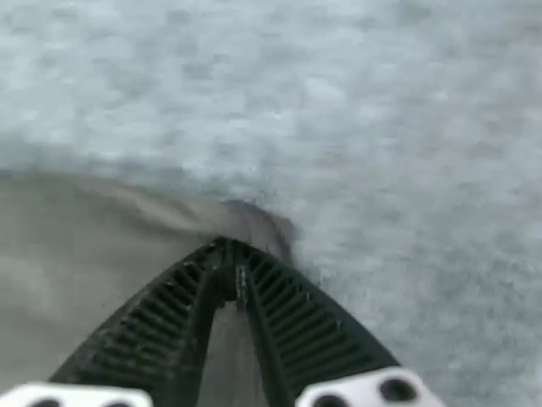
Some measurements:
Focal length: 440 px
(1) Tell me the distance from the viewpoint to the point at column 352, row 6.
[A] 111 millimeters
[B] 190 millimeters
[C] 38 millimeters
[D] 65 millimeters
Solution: A
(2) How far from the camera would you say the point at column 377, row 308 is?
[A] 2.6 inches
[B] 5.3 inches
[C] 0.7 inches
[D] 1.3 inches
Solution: B
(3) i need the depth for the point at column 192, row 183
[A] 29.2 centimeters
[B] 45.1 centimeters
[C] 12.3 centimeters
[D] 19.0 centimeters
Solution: C
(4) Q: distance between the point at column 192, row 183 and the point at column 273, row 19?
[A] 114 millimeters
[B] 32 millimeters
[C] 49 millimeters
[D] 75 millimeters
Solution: C
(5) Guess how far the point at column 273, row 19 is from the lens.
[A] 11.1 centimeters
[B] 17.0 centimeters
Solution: A
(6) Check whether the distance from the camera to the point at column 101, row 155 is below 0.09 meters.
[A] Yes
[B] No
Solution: B
